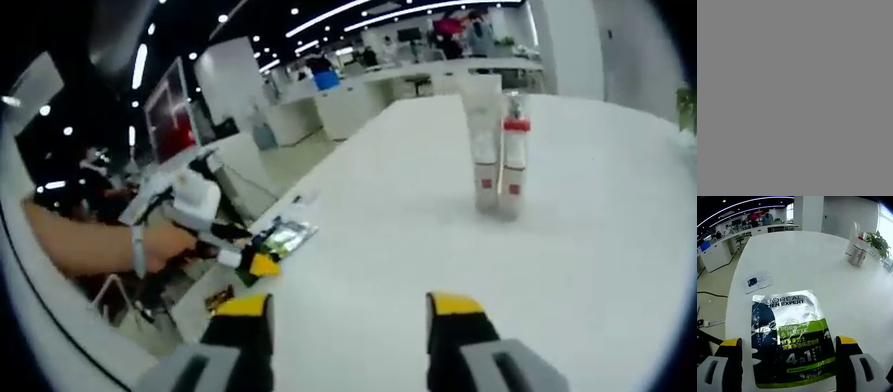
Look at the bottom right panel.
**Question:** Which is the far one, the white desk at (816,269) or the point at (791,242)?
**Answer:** the point at (791,242)

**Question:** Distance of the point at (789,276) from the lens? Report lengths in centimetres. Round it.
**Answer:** about 20 cm

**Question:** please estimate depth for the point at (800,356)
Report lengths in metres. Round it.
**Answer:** about 0.09 m

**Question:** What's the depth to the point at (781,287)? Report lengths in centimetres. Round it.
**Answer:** about 17 cm

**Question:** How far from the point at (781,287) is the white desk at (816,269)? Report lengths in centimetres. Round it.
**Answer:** about 11 cm

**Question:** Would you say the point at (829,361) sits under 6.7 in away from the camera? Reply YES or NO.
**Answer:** YES

